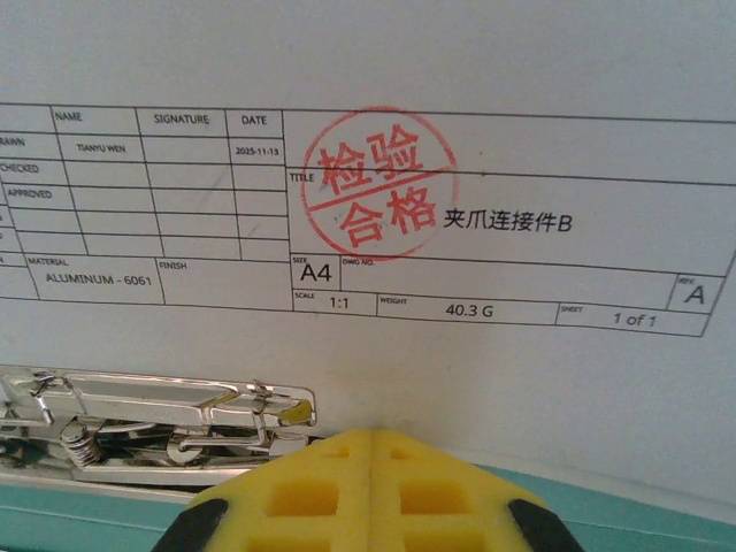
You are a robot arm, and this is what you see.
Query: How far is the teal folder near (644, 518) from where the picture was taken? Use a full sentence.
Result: Seen from the camera, the teal folder near (644, 518) lies at a depth of 9.6 centimetres.
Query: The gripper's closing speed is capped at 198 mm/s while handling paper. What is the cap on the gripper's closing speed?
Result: 198 mm/s
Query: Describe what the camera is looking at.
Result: A white paper with a printed technical drawing title block and a red stamp lies on a teal surface, next to a metal clip mechanism. The yellow fingers of the gripper reach in from the bottom of the view.
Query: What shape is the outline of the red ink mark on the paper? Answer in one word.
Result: Circle
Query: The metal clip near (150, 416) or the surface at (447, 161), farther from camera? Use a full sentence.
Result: Between the metal clip near (150, 416) and the surface at (447, 161), the greater distance from the camera belongs to the metal clip near (150, 416).
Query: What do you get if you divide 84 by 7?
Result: Dividing 84 by 7 gives 12.
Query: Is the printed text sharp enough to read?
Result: Yes, mostly readable
